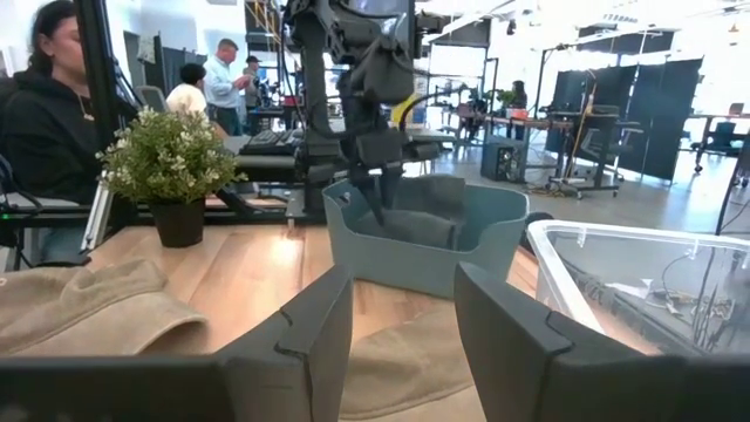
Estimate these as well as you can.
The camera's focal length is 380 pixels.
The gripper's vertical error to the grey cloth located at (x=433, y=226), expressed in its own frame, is 0.14 m down.
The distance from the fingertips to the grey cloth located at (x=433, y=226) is 0.41 m.
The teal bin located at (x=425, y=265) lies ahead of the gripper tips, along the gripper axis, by 0.33 m.
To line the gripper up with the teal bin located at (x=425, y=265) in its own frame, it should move 0.06 m right and 0.17 m down.
